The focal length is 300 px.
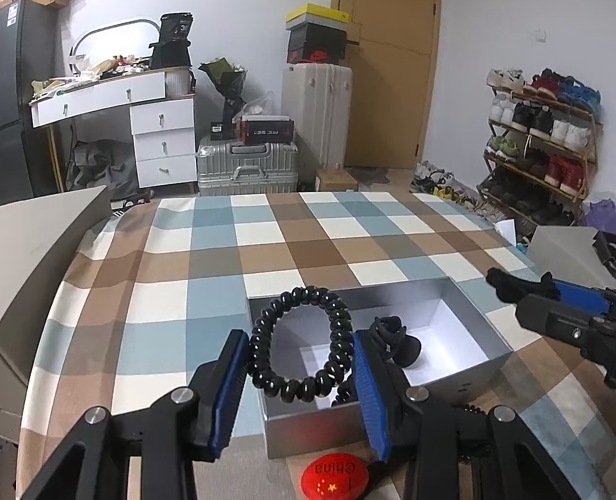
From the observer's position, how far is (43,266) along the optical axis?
24.6cm

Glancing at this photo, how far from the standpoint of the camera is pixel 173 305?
28.1cm

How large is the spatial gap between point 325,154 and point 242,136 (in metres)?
0.51

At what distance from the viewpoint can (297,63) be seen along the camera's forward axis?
1.48 m

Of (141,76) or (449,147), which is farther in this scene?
(449,147)

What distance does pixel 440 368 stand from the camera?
236mm

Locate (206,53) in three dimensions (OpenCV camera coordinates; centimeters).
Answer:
(-61.5, -123.1, 149.0)

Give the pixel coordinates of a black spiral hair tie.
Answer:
(300, 343)

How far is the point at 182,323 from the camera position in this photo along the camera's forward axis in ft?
0.86

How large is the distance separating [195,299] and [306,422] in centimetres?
19.5

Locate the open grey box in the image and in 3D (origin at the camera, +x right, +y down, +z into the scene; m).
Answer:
(474,306), at (0.139, 0.046, 0.219)

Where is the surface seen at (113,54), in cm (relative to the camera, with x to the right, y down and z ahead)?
(-116.6, -121.7, 124.6)

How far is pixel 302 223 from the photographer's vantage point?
1.494 feet

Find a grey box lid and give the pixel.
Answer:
[6, 263]

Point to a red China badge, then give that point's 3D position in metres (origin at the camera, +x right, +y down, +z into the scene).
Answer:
(336, 477), at (0.018, 0.140, 0.145)

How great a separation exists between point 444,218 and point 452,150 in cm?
181.1

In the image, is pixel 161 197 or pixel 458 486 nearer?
pixel 458 486

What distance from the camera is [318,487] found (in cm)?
13.9

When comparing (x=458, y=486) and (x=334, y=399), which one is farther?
(x=334, y=399)

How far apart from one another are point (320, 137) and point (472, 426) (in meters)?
1.62

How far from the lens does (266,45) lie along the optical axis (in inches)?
61.78
